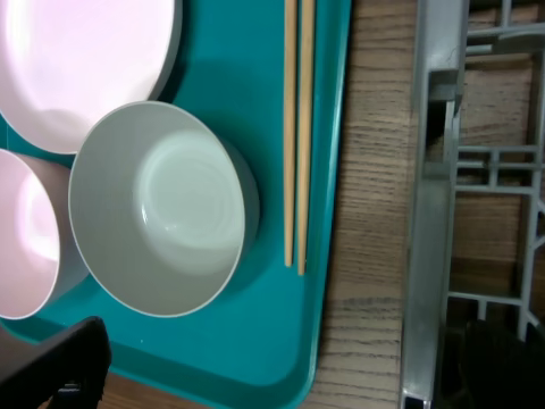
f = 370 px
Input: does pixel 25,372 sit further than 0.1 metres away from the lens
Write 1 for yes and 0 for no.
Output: 0
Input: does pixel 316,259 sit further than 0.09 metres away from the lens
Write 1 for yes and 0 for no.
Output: 1
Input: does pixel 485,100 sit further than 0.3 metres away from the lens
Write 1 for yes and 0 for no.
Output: 0
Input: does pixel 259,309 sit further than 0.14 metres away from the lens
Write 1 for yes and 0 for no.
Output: 1
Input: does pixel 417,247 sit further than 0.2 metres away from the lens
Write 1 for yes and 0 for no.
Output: 0
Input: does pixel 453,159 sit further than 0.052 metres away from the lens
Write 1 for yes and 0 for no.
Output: 1
